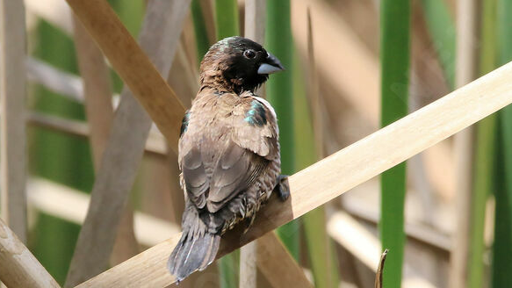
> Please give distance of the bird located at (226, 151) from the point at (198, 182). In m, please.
0.019 metres.
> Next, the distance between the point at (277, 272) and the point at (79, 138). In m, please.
0.187 metres.
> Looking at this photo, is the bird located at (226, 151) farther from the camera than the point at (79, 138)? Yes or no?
No.
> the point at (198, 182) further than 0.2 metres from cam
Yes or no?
Yes.
